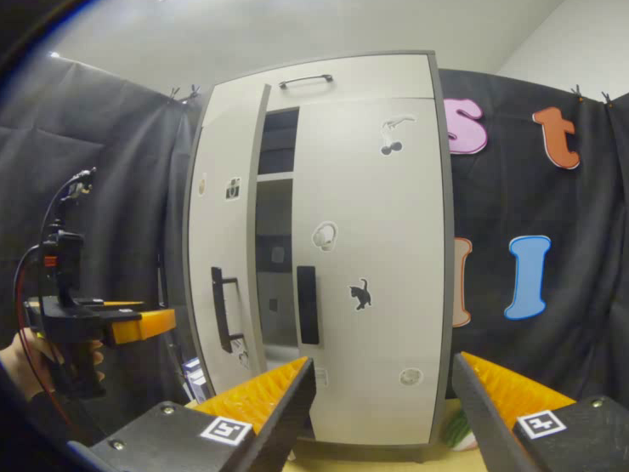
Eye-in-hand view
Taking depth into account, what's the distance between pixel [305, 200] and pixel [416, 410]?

around 517 mm

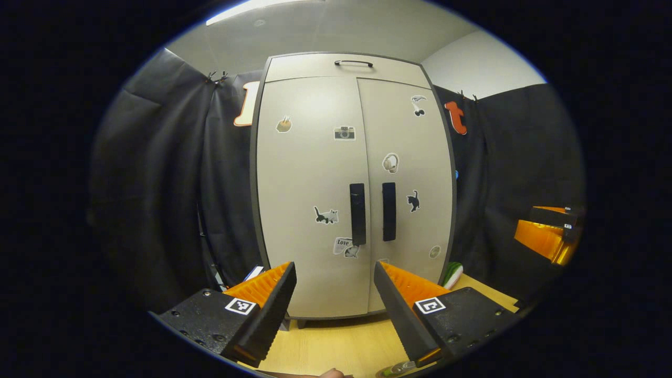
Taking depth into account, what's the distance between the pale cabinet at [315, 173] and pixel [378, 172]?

around 134 mm

